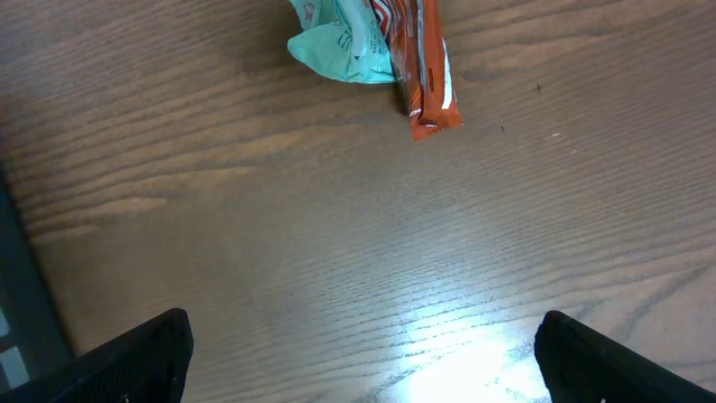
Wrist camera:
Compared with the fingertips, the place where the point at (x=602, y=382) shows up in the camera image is lower.
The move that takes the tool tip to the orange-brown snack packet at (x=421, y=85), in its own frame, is 39 millimeters to the right, 37 millimeters up and 169 millimeters forward.
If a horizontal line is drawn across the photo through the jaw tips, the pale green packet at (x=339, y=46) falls above it.
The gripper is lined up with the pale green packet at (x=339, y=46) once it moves 12 millimeters to the left and 60 millimeters up.
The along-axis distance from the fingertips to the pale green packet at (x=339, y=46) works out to 171 millimeters.
